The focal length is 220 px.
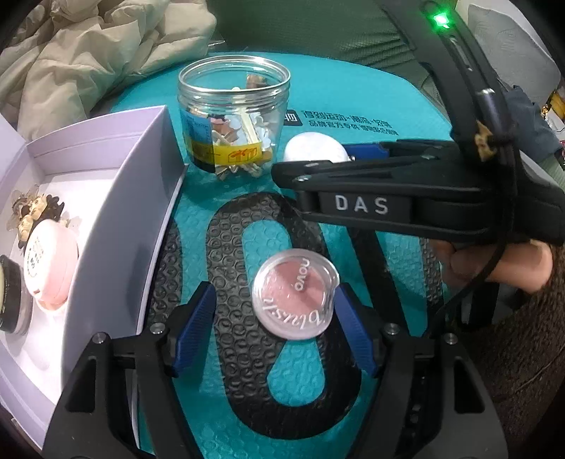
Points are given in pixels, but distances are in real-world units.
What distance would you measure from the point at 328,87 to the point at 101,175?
32.9 centimetres

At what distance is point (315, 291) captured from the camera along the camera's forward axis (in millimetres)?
123

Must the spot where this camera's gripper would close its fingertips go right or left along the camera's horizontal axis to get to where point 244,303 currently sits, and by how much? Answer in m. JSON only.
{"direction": "left", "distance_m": 0.018}

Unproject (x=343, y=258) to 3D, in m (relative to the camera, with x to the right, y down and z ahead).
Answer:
(0.046, 0.022, 0.143)

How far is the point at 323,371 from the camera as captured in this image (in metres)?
0.10

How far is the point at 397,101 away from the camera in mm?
310

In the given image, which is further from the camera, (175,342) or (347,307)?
(347,307)

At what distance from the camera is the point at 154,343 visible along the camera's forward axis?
0.06 metres

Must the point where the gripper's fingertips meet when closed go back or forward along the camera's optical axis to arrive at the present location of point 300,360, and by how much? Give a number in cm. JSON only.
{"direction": "back", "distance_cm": 2.5}

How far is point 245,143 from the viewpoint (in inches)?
5.11

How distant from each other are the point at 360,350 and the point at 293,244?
83 millimetres

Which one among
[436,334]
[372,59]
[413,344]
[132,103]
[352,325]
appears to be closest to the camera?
[413,344]

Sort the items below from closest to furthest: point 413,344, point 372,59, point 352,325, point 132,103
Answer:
point 413,344
point 352,325
point 132,103
point 372,59

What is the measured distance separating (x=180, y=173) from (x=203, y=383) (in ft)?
0.46

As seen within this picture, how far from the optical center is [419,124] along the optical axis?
0.28 meters

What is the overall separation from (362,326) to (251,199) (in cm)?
11.4

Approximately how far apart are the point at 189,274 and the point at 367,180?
0.358 ft

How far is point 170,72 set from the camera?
276 millimetres

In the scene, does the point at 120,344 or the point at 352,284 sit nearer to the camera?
the point at 120,344

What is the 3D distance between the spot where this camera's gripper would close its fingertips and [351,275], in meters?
0.05

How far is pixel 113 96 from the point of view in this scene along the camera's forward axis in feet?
0.77

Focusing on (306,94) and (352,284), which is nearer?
(352,284)

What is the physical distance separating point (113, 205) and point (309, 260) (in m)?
0.11

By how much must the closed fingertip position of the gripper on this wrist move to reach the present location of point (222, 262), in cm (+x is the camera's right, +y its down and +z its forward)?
(-3.3, -1.3, 0.0)

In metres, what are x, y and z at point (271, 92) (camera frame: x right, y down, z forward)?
(-0.003, -0.076, 0.106)

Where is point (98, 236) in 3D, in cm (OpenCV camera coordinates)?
(-7.1, 0.4, 6.6)

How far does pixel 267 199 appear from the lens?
159 millimetres
